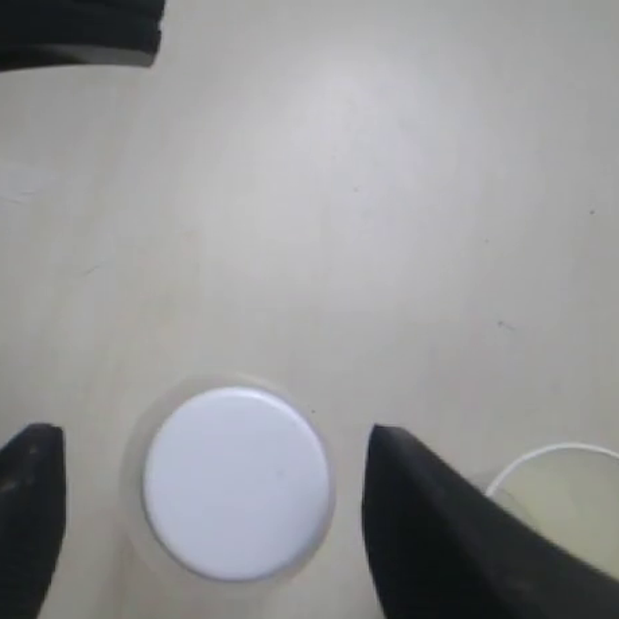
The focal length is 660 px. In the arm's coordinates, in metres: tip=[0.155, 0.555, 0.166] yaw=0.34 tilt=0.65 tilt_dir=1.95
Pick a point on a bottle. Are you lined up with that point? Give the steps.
Bottle: pixel (238, 481)
Where the gripper would land if lowered straight down: (218, 474)
Gap right in the picture ~ 0.005 m
Gap up in the picture ~ -0.001 m
Picture right, in the arm's axes = (cos(yaw), sin(yaw)) = (cos(0.34), sin(0.34)) = (0.943, 0.333)
Picture up, in the arm's axes = (-sin(yaw), cos(yaw)) = (-0.333, 0.943)
Move = gap right * picture right + gap up * picture up = 0.005 * (0.943, 0.333) + (-0.001) * (-0.333, 0.943) = (0.005, 0.001) m
Goal = tip + move = (0.155, 0.555) + (0.005, 0.001) = (0.160, 0.556) m
Length of the move = sqrt(0.005**2 + 0.001**2) = 0.005 m
Lined up (within 0.02 m)? 0.005 < 0.02, so yes
